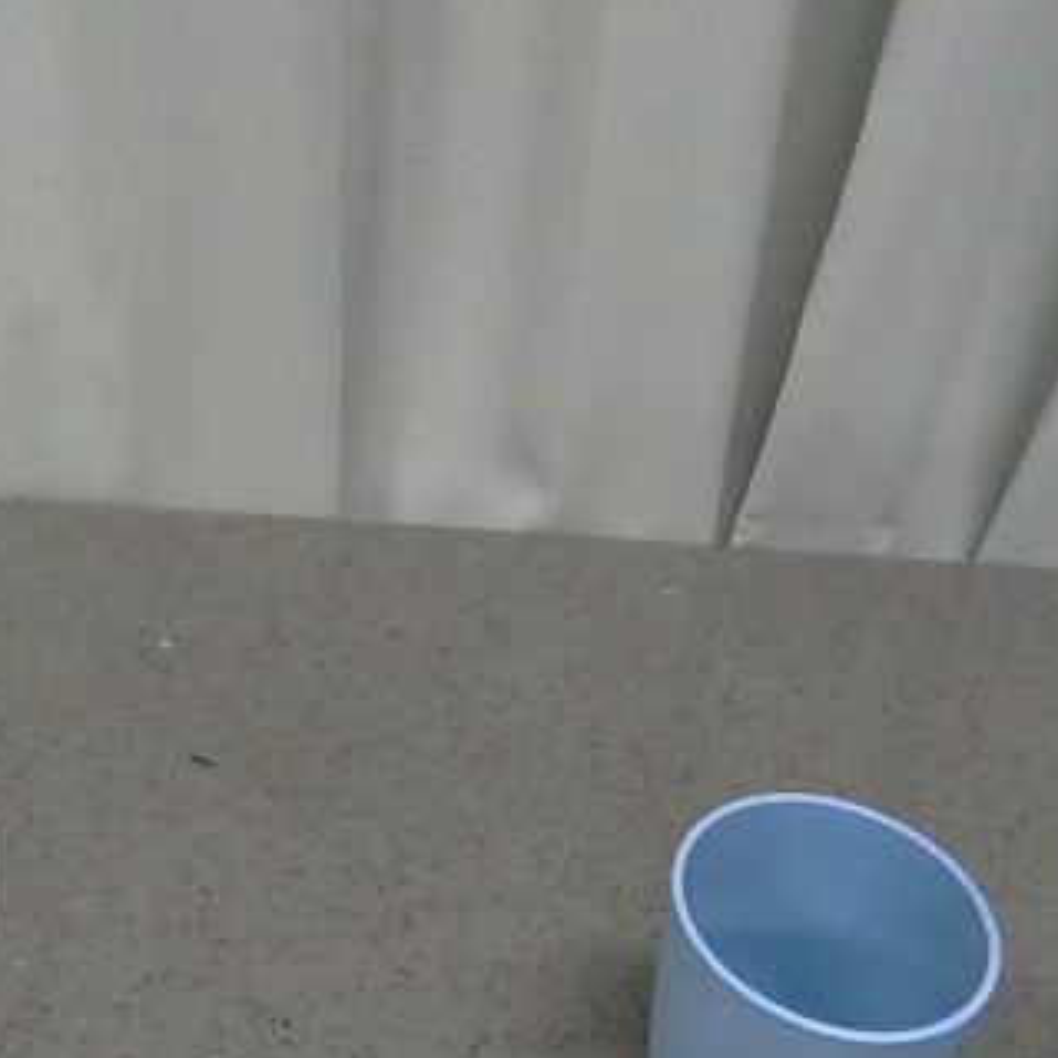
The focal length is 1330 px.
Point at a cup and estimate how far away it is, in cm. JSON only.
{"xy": [827, 963], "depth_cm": 37.3}
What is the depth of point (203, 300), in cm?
60.0
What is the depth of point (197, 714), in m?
0.527
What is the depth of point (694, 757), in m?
0.526
